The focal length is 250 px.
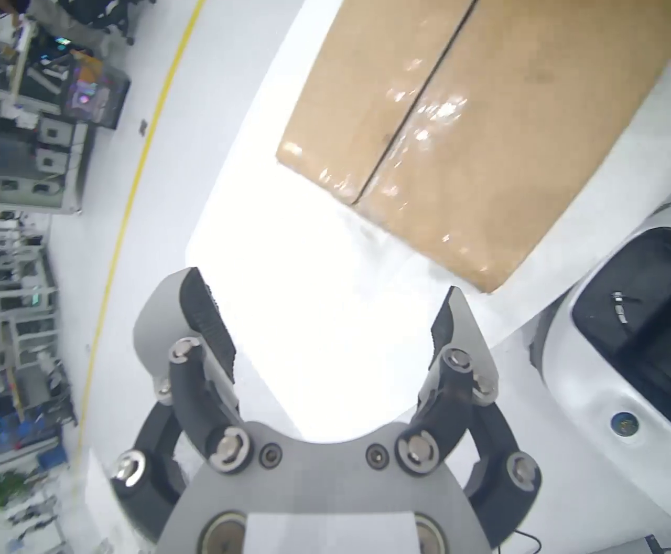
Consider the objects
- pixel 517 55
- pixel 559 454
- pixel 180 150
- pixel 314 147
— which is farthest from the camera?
pixel 180 150

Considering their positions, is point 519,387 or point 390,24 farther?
point 519,387

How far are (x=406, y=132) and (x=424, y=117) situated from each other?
15 millimetres

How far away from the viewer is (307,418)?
472 millimetres

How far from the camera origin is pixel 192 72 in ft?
4.978

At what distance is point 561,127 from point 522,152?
1.00 inches

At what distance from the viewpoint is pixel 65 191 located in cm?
249.5

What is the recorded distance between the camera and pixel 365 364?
40.4cm

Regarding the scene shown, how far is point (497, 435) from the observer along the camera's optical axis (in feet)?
0.233

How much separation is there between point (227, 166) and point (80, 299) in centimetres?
367.9

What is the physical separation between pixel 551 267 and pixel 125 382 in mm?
3199

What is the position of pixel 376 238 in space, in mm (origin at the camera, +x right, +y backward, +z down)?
(77, -378, -59)

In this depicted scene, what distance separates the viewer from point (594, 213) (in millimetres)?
249

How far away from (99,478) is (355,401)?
1675 mm

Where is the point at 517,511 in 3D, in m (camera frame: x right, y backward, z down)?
(0.047, -0.054, 0.056)

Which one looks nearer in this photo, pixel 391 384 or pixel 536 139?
pixel 536 139

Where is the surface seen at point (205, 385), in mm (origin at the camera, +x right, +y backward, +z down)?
(-35, -72, 31)

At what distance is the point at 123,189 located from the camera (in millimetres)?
2085

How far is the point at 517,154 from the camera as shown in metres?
0.154

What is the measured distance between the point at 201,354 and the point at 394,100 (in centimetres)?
21.2

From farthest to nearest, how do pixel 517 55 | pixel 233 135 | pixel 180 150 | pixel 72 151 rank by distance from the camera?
pixel 72 151
pixel 180 150
pixel 233 135
pixel 517 55

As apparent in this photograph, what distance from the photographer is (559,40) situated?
0.134m

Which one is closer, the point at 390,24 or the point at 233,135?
the point at 390,24
